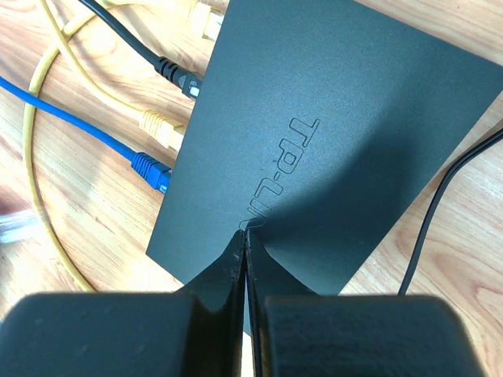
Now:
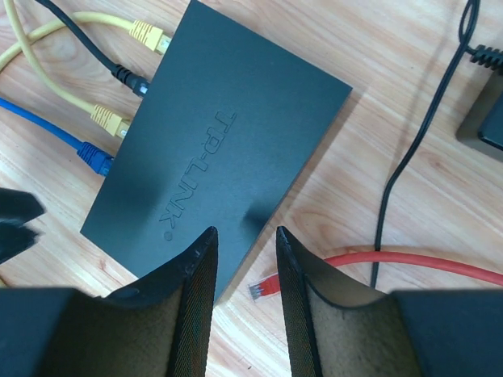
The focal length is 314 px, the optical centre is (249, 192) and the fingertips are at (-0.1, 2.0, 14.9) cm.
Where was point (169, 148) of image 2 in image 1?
[232, 167]
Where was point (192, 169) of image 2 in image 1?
[263, 192]
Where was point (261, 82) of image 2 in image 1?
[355, 73]
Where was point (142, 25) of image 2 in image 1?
[183, 3]
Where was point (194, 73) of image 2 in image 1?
[256, 68]
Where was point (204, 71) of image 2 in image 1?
[271, 63]
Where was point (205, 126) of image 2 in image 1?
[277, 138]
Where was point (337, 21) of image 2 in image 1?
out of view
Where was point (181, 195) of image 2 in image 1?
[251, 222]
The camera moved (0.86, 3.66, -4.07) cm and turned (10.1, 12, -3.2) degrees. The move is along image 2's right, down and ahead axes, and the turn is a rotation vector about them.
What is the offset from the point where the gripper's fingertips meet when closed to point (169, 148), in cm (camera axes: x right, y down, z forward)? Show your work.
Match in image 1: (232, 167)
Lens distortion: small
Corrected for the turn = (232, 167) rotated by (-10.1, -12, 3.2) degrees = (164, 220)
Parallax in y = 220 - 148 = 72 px
Pixels from centre = 220 - 192 = 28 px
Depth = (focal length × move down - pixels from centre × move ahead) / parallax = (314 × 3.66 - 28 × (-4.07)) / 72 = (1149.24 - (-113.96)) / 72 = 1263.2 / 72 = 17.5 cm
Right of the camera = (x - centre x) × depth / focal length = (169 - 249) × 17.5 / 314 = -4.5 cm
Down from the camera = (y - centre y) × depth / focal length = (148 - 192) × 17.5 / 314 = -2.5 cm
From the fingertips = (right, down, depth) - fingertips = (-4.5, -2.5, 17.5) - (-0.1, 2.0, 14.9) = (-4.4, -4.5, 2.6) cm
If I closed now, would that point be between the fingertips? no
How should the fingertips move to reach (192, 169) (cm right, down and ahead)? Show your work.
Match in image 1: (263, 192)
Lens distortion: small
Corrected for the turn = (263, 192) rotated by (-10.1, -12, 3.2) degrees = (195, 247)
Parallax in y = 247 - 169 = 78 px
Pixels from centre = 247 - 192 = 55 px
Depth = (focal length × move down - pixels from centre × move ahead) / parallax = (314 × 3.66 - 55 × (-4.07)) / 78 = (1149.24 - (-223.85)) / 78 = 1373.09 / 78 = 17.6 cm
Right of the camera = (x - centre x) × depth / focal length = (192 - 249) × 17.6 / 314 = -3.2 cm
Down from the camera = (y - centre y) × depth / focal length = (169 - 192) × 17.6 / 314 = -1.3 cm
From the fingertips = (right, down, depth) - fingertips = (-3.2, -1.3, 17.6) - (-0.1, 2.0, 14.9) = (-3.1, -3.3, 2.7) cm
If I closed now, would that point be between the fingertips? no
